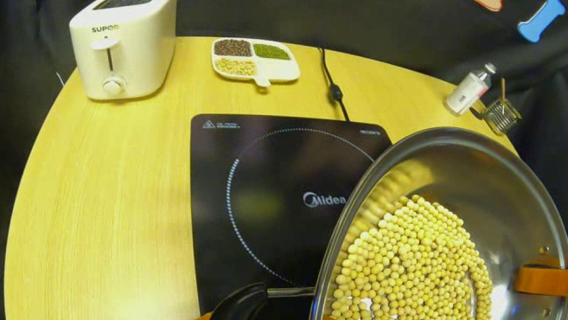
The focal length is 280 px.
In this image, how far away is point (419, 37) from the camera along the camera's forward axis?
1.334ft

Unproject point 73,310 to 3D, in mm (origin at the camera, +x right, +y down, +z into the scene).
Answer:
(-152, 115, 125)

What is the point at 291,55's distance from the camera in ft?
1.204

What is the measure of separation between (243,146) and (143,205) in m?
0.103

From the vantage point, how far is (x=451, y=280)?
179mm

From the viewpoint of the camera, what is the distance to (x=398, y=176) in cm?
17.0

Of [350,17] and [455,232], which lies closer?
[455,232]

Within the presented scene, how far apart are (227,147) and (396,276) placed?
7.08 inches

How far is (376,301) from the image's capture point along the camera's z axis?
15.3 centimetres

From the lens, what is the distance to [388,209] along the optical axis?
0.183 meters

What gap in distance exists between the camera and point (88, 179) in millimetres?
191

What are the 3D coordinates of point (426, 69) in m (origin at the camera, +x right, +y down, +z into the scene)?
(0.290, -0.221, 0.486)

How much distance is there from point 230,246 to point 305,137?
0.464 feet

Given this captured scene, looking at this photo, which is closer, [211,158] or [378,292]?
[378,292]

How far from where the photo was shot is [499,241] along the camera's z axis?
0.197 meters

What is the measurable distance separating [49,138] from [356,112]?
34.6 centimetres

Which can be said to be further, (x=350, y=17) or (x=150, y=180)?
(x=350, y=17)

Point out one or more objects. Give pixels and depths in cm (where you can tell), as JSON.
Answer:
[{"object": "black induction cooktop", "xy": [266, 178]}, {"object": "round wooden table", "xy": [102, 230], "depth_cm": 17.0}, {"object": "wire basket", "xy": [501, 114]}, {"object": "small bottle", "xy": [469, 90], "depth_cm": 39.4}, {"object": "white toaster", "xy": [124, 40], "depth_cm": 19.0}, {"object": "steel pot", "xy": [517, 230]}]
